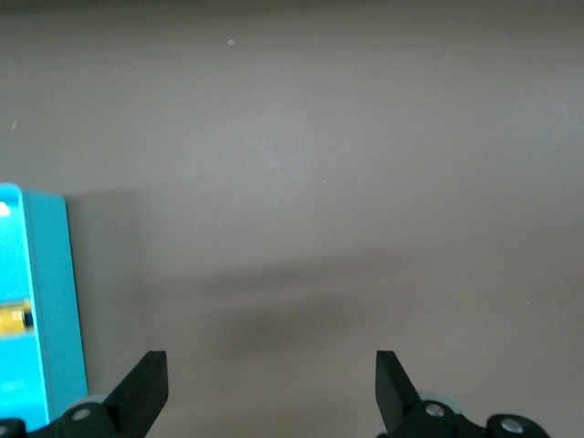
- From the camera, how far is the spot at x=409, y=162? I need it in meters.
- roughly 0.528 meters
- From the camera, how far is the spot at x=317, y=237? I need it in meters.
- roughly 0.526 meters
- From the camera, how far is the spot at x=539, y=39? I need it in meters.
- roughly 0.529 meters
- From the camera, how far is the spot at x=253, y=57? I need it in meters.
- roughly 0.505 meters
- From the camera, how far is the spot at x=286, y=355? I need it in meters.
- roughly 0.535 meters
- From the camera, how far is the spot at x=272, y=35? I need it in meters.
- roughly 0.504 meters
